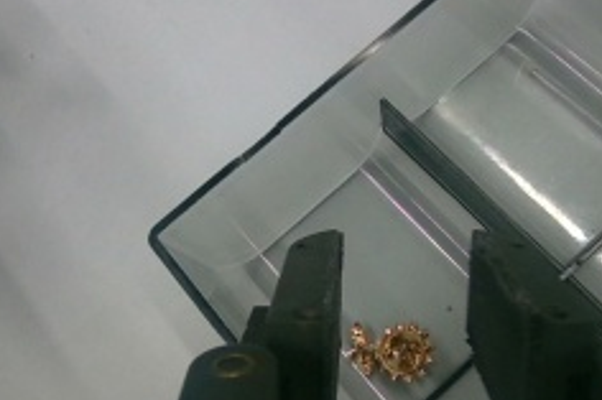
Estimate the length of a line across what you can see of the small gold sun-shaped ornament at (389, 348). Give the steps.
Physical size ≈ 1.2 cm
Edges: (389, 327), (389, 375)
Apparent size = 375 - 327 = 48 px
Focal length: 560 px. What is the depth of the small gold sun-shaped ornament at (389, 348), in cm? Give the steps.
Depth = focal length · physical size / apparent size = 560 · 1.2 / 48 = 14.0 cm
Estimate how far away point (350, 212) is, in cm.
15.4
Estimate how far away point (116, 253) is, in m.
0.162
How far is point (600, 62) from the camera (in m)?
0.155
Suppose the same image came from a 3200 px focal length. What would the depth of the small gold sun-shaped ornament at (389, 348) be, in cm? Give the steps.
Depth = focal length · physical size / apparent size = 3200 · 1.2 / 48 = 80.0 cm
